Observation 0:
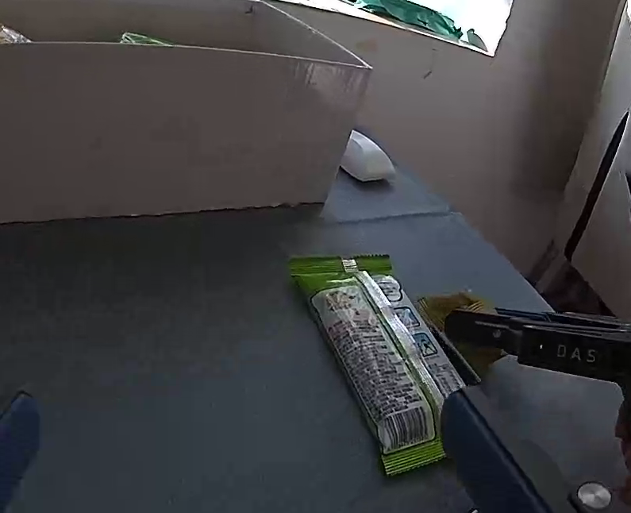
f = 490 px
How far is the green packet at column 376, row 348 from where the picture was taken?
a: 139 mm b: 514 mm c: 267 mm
c
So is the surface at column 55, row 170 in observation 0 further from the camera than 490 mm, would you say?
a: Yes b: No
b
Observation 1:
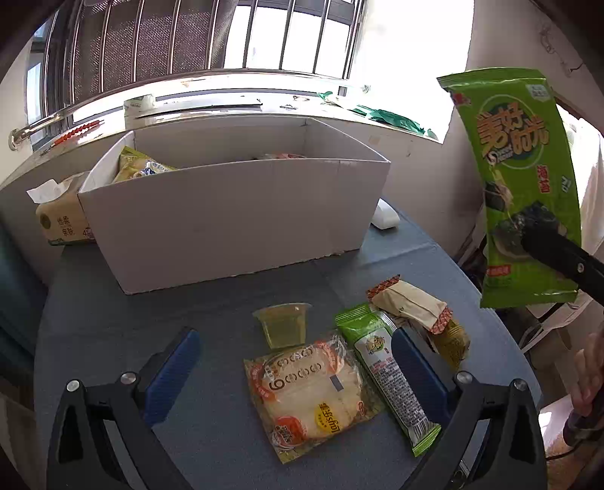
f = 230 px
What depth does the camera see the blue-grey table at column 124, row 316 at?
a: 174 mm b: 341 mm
a
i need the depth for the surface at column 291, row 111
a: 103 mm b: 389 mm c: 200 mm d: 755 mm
b
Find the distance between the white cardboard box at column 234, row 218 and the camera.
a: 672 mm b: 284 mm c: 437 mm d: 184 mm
d
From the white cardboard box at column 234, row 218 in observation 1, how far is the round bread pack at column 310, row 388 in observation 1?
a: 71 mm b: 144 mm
b
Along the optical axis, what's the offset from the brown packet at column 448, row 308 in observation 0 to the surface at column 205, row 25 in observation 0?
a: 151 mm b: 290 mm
a
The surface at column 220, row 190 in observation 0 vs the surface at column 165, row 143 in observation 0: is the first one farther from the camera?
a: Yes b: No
a
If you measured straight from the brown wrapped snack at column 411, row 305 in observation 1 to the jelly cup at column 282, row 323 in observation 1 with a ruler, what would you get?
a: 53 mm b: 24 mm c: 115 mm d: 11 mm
c
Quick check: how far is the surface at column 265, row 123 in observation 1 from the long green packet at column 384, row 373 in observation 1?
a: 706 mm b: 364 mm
b
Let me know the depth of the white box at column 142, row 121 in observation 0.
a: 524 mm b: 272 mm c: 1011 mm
b
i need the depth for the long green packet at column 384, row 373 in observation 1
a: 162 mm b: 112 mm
a
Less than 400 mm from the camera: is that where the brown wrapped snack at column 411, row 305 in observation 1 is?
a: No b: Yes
b
